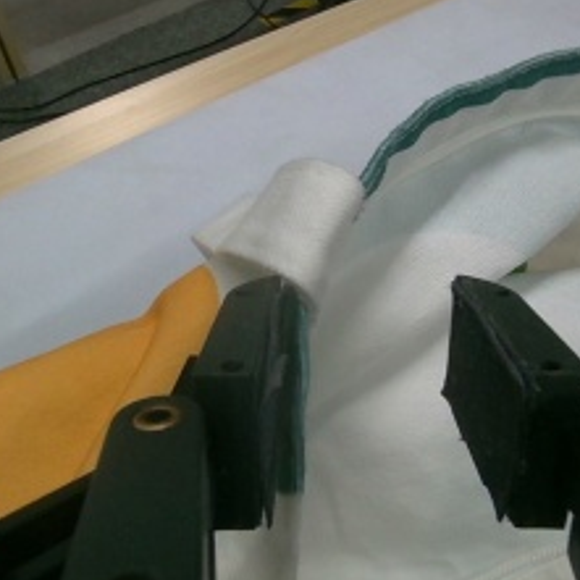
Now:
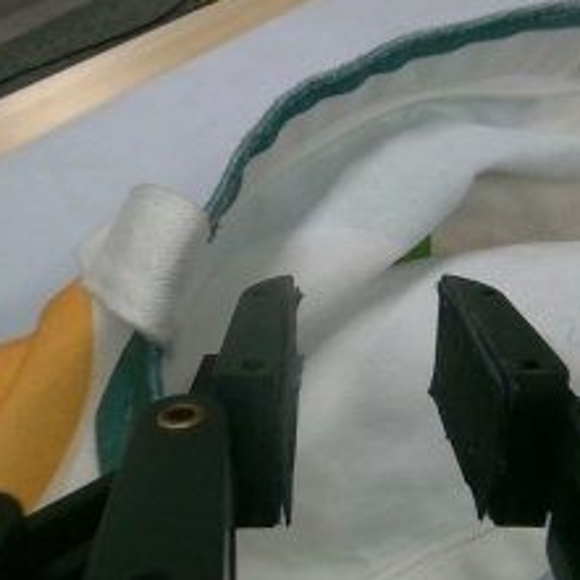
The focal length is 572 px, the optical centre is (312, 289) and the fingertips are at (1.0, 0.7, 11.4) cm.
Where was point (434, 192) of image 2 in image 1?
[555, 206]
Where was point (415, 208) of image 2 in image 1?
[537, 220]
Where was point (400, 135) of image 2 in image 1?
[520, 149]
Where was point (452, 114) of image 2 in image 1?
[564, 133]
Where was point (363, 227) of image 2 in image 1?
[485, 234]
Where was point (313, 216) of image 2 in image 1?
[436, 220]
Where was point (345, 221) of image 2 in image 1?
[467, 227]
